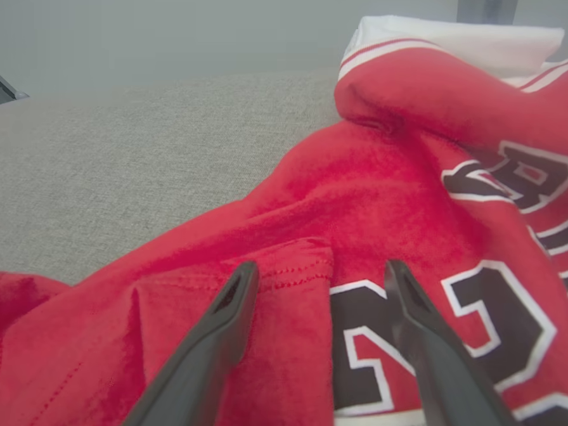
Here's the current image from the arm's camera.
How much deeper does the spot at pixel x=149, y=16 sit in the image than the spot at pixel x=282, y=113 in inches? Just the number.
Answer: 12.4
Find the distance between the spot at pixel x=48, y=144 and the camera. Answer in inches. Just the number.
Answer: 11.2
How far from the camera would you say the spot at pixel x=32, y=148 is in inches? Just the number.
Answer: 11.3
Next, the distance between the spot at pixel x=32, y=148 and the spot at pixel x=48, y=144. Answer in inches. Just the number.
Answer: 0.7
